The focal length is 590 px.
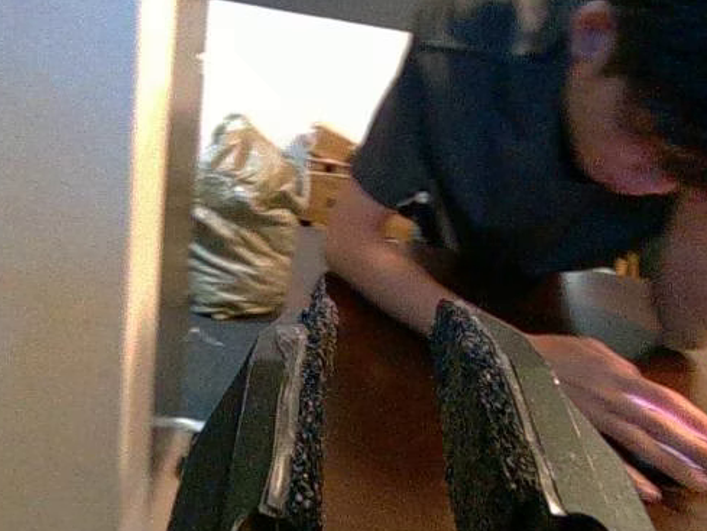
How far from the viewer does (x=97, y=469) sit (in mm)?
663

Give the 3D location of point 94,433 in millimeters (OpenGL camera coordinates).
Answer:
(-289, -187, -642)

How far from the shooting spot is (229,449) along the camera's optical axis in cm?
7.4

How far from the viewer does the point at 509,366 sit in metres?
0.08

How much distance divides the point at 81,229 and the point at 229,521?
545 mm

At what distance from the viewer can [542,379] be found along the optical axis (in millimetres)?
83

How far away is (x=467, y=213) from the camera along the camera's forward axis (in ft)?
2.09

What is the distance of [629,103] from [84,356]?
0.55 metres

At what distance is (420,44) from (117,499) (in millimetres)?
613

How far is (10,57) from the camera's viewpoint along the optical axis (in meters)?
0.49

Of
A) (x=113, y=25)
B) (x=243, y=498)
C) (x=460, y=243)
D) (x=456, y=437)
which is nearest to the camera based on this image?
(x=243, y=498)

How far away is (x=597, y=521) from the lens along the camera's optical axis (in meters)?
0.07

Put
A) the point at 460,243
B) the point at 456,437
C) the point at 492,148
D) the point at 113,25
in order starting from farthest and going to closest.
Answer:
the point at 460,243, the point at 492,148, the point at 113,25, the point at 456,437

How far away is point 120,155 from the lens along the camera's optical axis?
527 millimetres

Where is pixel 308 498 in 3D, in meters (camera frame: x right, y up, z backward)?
(-0.005, -0.028, -0.071)

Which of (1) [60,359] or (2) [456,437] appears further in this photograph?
(1) [60,359]

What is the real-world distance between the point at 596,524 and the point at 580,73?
0.49 m

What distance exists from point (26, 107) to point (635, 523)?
22.33 inches

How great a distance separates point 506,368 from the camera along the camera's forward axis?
0.08m

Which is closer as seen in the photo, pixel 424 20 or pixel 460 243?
pixel 424 20

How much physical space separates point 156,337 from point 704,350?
631mm

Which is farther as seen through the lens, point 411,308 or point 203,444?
point 411,308

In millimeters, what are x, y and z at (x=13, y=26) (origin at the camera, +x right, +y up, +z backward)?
(-289, 203, -479)
